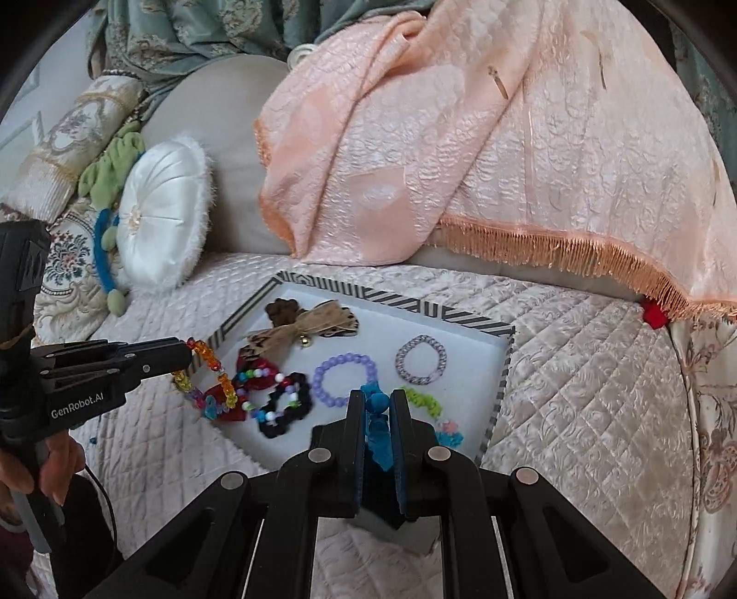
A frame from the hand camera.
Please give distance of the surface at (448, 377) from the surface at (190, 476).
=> I get 11.6 inches.
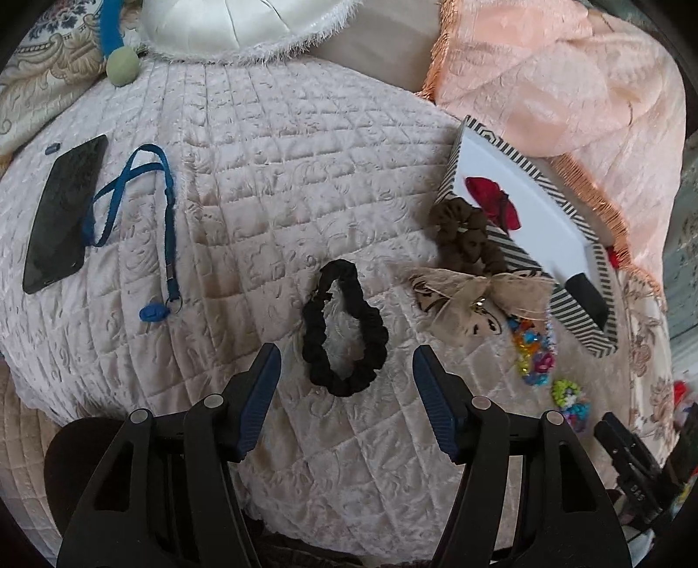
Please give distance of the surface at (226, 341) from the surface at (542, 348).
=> I get 9.8 inches.
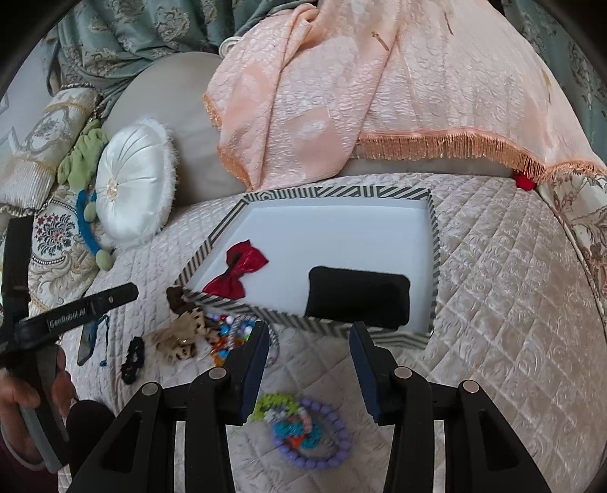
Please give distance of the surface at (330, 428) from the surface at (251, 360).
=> I get 5.1 inches.
